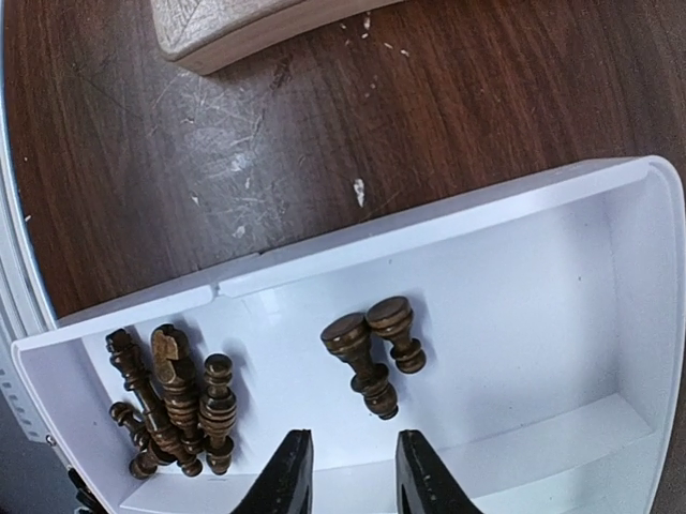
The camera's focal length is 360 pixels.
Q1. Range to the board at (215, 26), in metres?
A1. 0.094 m

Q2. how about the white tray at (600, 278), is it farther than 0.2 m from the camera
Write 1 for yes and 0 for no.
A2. 0

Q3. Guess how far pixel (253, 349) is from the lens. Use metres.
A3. 0.139 m

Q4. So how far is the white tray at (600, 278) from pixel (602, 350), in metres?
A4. 0.032 m

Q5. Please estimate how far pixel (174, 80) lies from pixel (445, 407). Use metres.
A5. 0.171 m

